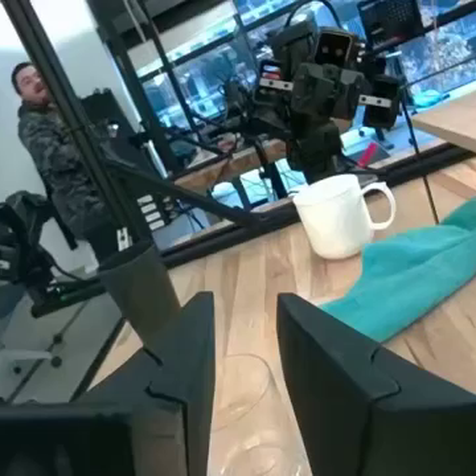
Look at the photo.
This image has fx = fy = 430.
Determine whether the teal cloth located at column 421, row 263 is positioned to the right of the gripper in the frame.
Yep
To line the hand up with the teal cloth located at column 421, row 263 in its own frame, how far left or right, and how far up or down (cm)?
20.2 centimeters to the right; 12.6 centimeters down
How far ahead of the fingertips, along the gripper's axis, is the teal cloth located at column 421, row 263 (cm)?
31.2 centimeters
